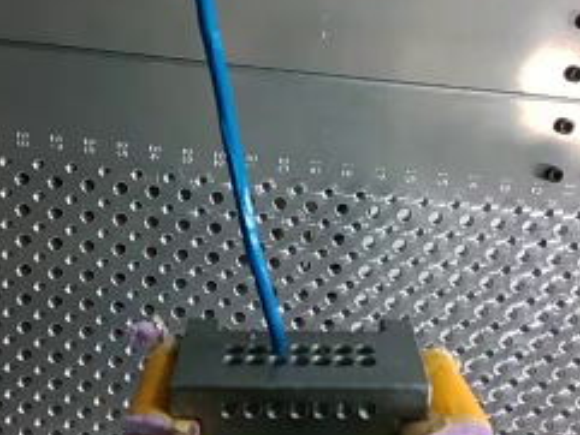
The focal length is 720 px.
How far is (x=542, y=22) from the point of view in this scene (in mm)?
431

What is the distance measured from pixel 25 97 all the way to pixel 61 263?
10.5 cm

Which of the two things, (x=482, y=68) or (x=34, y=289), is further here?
(x=34, y=289)

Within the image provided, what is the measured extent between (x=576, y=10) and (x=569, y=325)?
0.653ft

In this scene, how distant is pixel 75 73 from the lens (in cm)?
43.7

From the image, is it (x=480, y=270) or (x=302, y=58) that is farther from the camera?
(x=480, y=270)

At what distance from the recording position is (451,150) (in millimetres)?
449

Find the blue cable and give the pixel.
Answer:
[244, 193]

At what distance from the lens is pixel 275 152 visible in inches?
17.68

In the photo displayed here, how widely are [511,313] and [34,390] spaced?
32.6 cm

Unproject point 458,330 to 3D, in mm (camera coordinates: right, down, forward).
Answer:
(112, 76, 480)

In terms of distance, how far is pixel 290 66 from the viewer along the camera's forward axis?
0.436 meters

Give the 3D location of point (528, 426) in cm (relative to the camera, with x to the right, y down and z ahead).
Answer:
(16.6, 14.6, 49.8)

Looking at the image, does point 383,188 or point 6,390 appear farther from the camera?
point 6,390

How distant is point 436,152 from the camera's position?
45.0 cm

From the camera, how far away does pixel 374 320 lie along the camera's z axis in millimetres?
477

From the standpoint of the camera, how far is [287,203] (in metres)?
0.457

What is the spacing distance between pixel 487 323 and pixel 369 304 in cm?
8.0

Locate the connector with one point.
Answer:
(294, 368)
